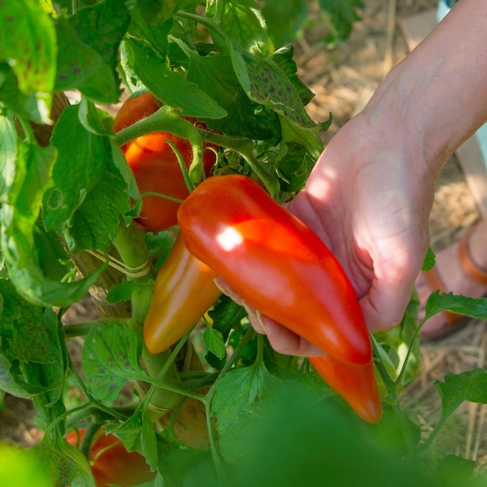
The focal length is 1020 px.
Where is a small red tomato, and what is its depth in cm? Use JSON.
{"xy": [157, 164], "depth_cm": 58.2}
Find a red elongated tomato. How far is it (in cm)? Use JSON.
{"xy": [275, 263], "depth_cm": 54.8}
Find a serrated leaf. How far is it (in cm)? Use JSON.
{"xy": [72, 167], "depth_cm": 48.5}
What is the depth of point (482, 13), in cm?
60.8
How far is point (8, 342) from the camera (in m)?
0.574
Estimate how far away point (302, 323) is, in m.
0.551
